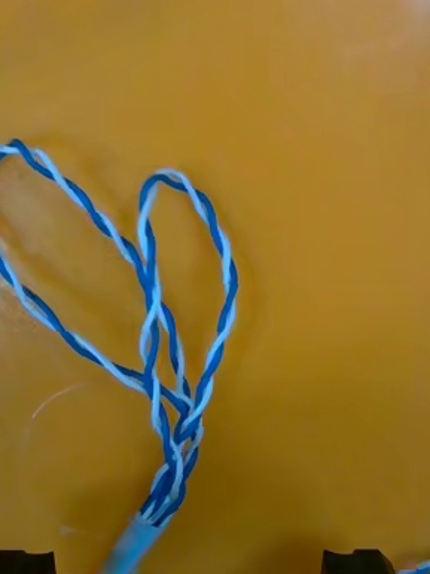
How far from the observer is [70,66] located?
0.313 feet

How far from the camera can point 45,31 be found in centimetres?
9.4

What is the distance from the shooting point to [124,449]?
0.108 m

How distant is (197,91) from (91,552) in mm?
87

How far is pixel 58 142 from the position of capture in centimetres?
9.8

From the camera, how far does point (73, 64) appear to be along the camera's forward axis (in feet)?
0.313

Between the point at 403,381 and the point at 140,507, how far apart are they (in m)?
0.053

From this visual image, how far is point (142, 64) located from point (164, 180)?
0.063 feet

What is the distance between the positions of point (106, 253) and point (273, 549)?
6.4cm

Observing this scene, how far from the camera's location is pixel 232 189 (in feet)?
0.323

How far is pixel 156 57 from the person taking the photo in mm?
95

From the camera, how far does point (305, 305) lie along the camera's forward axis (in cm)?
10.2

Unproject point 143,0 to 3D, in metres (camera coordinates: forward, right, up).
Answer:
(0.093, -0.011, 0.046)

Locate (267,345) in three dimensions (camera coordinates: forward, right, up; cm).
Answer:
(10.3, 0.9, -1.0)

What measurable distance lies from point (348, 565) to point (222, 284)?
50mm

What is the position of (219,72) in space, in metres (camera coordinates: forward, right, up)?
(0.095, 0.001, 0.035)

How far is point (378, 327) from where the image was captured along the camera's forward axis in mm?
102

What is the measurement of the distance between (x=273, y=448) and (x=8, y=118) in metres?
0.074
